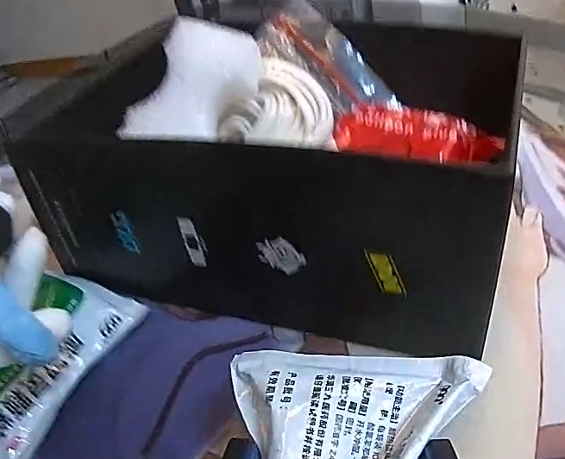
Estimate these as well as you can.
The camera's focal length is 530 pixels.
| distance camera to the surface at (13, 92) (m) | 2.026 |
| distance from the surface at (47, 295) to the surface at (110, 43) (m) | 1.866 |
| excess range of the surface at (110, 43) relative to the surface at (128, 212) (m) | 1.651 |
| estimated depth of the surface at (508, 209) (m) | 0.116 |
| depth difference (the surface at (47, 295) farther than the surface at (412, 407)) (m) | 0.076 |
